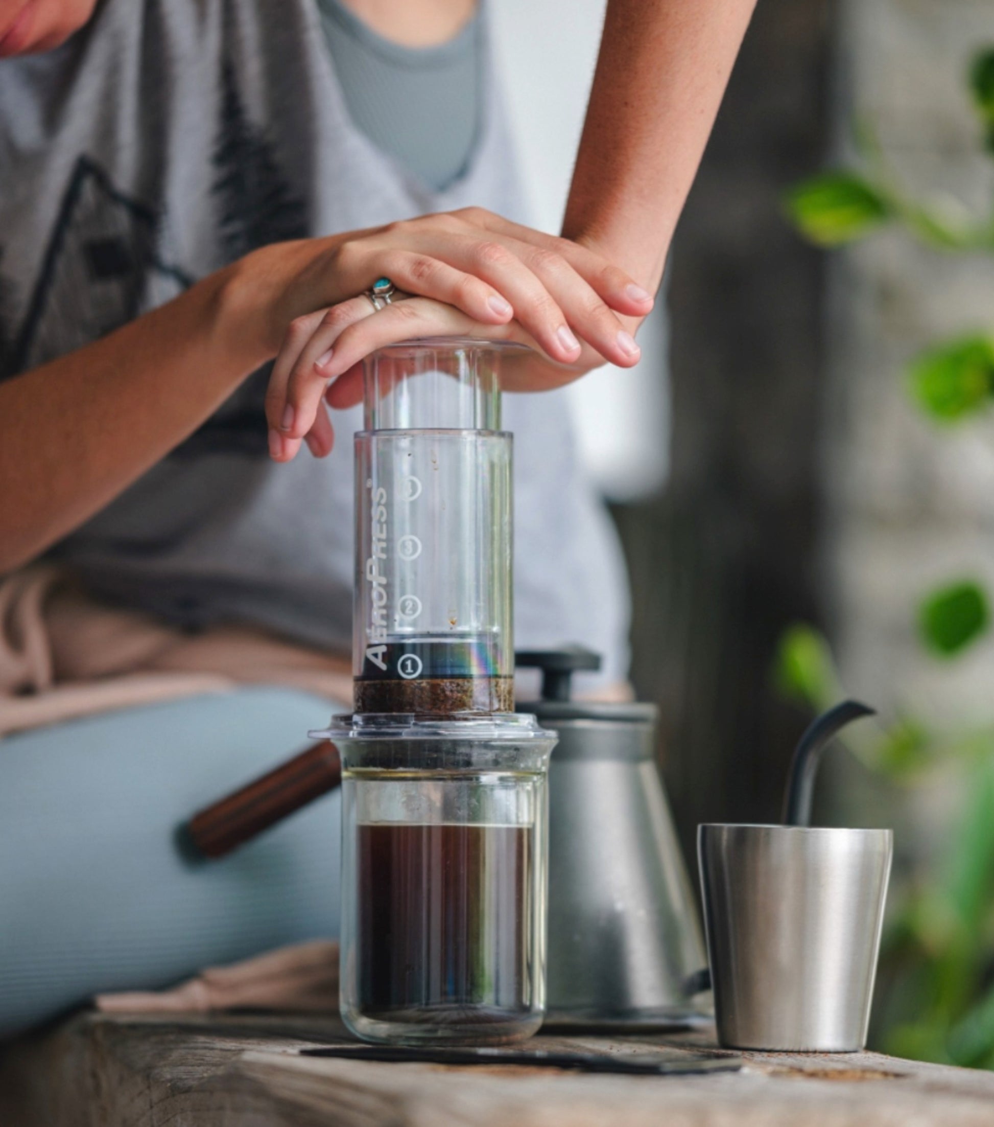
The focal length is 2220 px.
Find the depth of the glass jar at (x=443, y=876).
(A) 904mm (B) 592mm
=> A
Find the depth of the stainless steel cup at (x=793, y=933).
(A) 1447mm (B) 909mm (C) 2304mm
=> B
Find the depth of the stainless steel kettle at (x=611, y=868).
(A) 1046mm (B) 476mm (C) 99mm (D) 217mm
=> A
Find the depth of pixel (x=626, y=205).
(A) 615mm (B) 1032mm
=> B
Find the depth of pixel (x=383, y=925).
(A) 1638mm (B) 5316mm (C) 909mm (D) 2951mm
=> C
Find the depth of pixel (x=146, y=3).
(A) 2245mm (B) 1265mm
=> B
